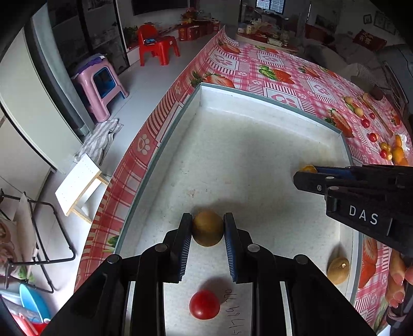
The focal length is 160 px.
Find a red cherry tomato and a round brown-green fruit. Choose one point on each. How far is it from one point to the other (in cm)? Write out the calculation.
Red cherry tomato: at (205, 304), depth ≈ 8.2 cm
Round brown-green fruit: at (207, 228), depth ≈ 10.4 cm
Difference across the image ≈ 5.2 cm
Depth difference = 10.4 - 8.2 = 2.2 cm
Distance = √(difference across the image² + depth difference²) = √(5.2² + 2.2²) = 5.6 cm
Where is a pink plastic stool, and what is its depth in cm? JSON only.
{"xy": [101, 85], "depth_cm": 88.7}
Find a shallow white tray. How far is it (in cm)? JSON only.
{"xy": [258, 145], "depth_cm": 17.3}
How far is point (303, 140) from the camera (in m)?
0.18
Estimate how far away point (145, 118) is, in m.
1.01
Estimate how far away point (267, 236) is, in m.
0.12
